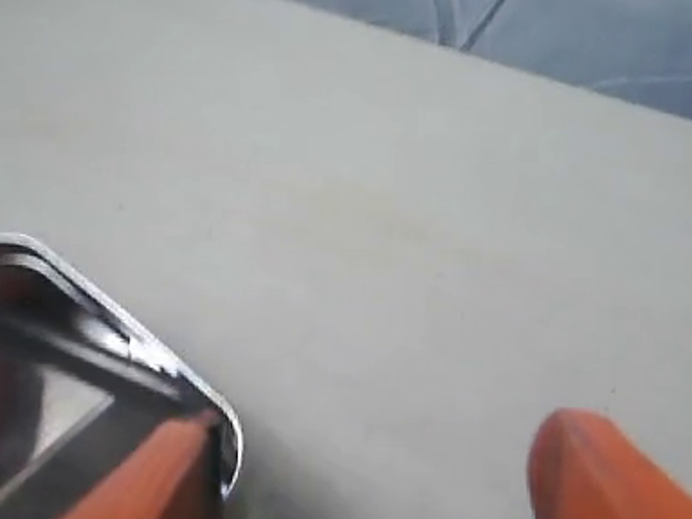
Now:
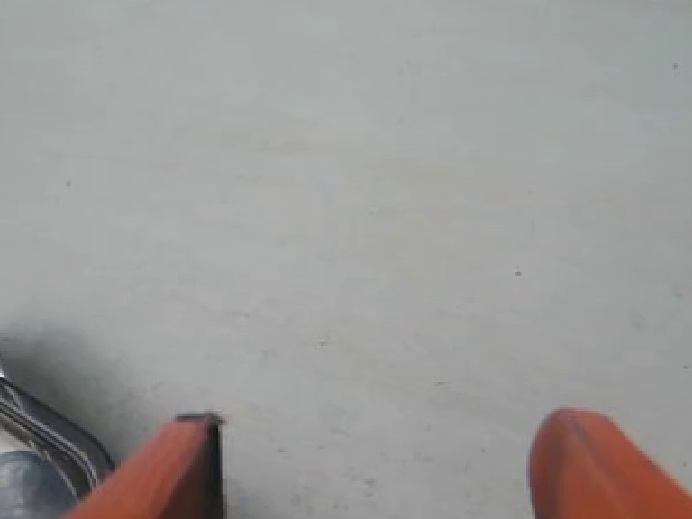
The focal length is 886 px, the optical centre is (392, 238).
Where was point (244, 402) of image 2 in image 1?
[339, 459]
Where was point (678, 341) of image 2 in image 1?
out of view
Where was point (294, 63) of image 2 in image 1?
[424, 156]
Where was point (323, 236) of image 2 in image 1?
[431, 318]
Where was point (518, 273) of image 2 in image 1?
[611, 386]
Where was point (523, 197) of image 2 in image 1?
[624, 315]
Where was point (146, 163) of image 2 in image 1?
[278, 222]
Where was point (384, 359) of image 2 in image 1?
[475, 443]
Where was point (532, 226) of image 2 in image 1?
[630, 344]
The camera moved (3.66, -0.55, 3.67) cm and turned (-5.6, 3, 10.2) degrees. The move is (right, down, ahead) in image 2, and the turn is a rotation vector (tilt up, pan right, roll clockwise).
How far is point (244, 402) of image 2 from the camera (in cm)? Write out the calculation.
Same point in image 1: (339, 459)
Lens distortion: small
With the camera's turn undone = (339, 459) rotated by (5.6, -3, -10.2) degrees = (326, 380)
Disparity in x = 326 − 244 = 82 px
Pixels from centre = 326 − 392 = -66 px
Depth = (focal length × move right − pixels from centre × move ahead) / disparity = (886 × 3.66 − (-66) × 3.67) / 82 = (3242.76 − (-242.22)) / 82 = 3484.98 / 82 = 42.5 cm
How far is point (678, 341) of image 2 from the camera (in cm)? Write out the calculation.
Same point in image 1: out of view, so can't triangulate
Depth by eye ≈ 41.6 cm
